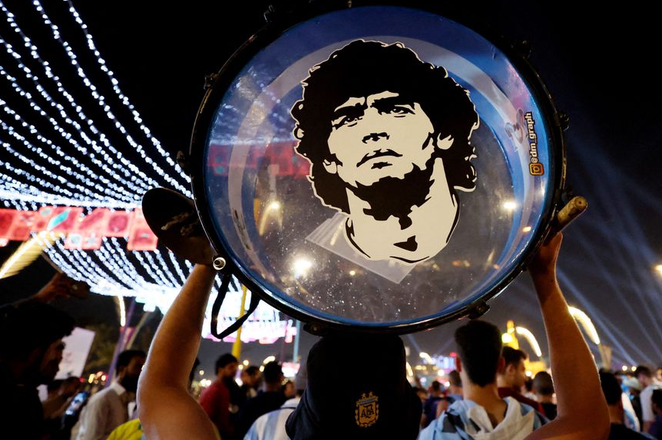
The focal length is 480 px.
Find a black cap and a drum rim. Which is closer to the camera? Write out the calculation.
Black cap: pixel (355, 402), depth ≈ 89.8 cm
Drum rim: pixel (333, 5), depth ≈ 74.0 cm
Comparison: 74.0 < 89.8
Closer: drum rim
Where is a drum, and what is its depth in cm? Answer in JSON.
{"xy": [377, 165], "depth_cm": 80.7}
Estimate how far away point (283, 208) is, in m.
0.828
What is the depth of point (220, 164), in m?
0.781
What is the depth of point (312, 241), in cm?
81.3
